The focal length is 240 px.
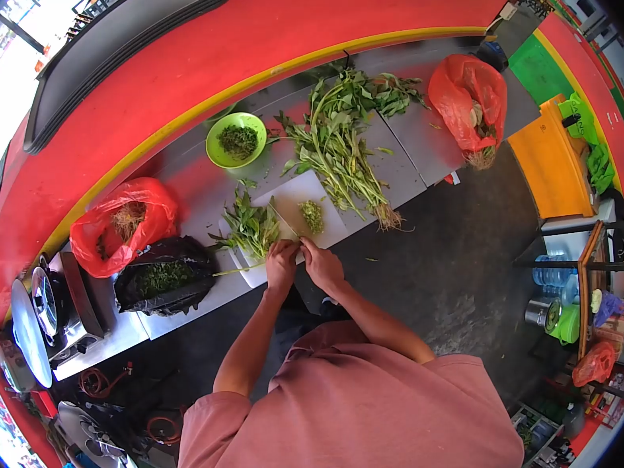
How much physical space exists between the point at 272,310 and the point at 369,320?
20.1cm

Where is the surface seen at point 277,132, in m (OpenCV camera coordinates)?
(-0.099, -0.297, 0.662)

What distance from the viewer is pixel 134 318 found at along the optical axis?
604 mm

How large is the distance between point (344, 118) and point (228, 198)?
1.322 feet

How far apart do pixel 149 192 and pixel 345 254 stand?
1199mm

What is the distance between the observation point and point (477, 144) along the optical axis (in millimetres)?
571

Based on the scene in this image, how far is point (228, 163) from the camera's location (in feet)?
2.133

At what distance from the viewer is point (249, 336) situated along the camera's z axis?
1.388ft

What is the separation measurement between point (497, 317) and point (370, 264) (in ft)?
4.124

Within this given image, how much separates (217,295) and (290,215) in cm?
30.1

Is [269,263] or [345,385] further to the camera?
[269,263]

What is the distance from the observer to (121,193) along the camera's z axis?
0.549m

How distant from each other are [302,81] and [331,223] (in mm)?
503

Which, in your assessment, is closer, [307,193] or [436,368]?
[436,368]

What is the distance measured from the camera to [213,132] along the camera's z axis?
623mm

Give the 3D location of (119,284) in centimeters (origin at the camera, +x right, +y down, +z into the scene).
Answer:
(-52.6, 14.0, 50.6)

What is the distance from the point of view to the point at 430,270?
1.512m

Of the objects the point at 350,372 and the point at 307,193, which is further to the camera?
the point at 307,193

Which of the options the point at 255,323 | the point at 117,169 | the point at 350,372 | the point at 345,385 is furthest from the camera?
the point at 117,169

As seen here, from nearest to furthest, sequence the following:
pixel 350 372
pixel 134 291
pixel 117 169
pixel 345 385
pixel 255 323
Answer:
pixel 345 385 → pixel 350 372 → pixel 255 323 → pixel 117 169 → pixel 134 291

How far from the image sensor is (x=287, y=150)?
0.662m

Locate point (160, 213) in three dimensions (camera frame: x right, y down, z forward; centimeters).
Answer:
(-41.9, -5.8, 58.3)

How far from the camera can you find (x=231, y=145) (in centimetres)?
65.1
